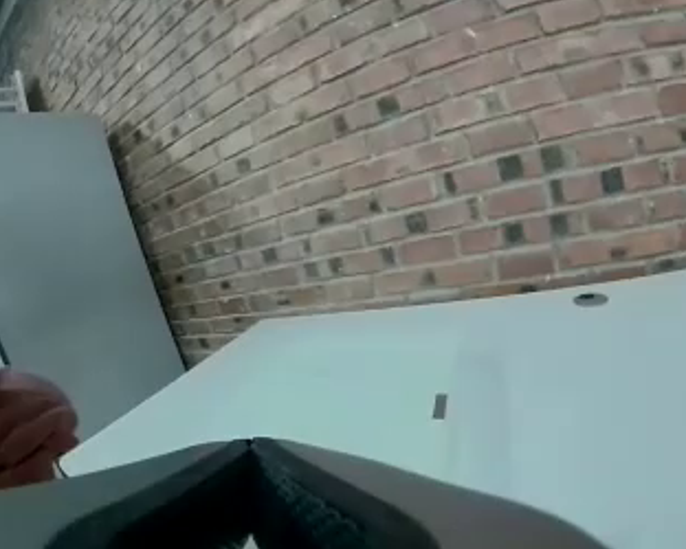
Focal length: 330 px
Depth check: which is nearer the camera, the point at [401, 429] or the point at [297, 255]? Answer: The point at [401, 429]
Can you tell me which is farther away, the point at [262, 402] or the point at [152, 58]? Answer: The point at [152, 58]
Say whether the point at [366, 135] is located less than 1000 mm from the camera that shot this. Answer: Yes
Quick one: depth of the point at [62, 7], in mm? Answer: 811 mm
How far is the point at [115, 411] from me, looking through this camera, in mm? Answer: 719 mm
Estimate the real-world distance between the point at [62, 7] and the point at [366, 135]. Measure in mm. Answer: 1396 mm
